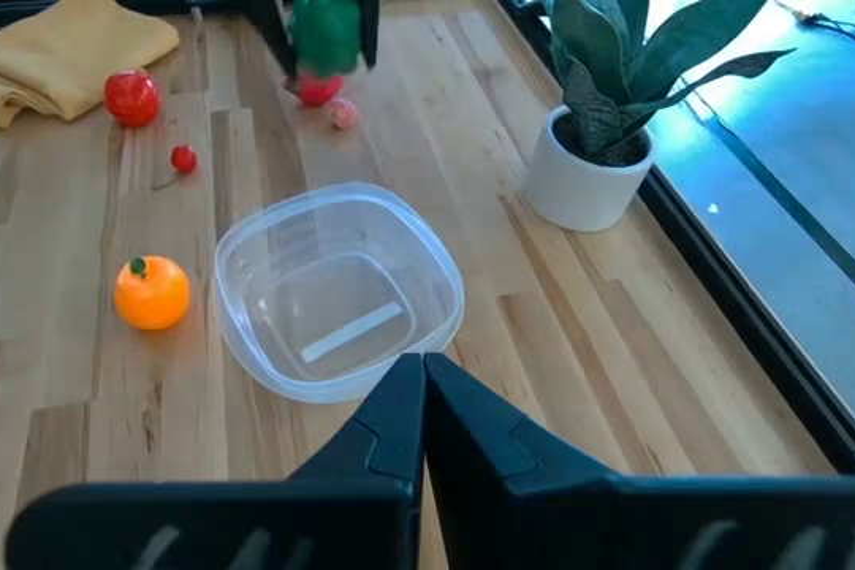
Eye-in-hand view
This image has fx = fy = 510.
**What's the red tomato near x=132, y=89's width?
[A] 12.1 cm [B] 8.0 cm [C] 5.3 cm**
C

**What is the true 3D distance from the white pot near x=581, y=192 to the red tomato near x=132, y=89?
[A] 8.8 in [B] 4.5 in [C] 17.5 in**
C

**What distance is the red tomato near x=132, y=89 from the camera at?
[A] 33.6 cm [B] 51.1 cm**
B

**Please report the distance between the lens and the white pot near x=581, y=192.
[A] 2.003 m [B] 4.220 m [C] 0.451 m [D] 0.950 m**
C

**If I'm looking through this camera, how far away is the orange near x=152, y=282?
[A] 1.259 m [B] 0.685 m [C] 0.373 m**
C

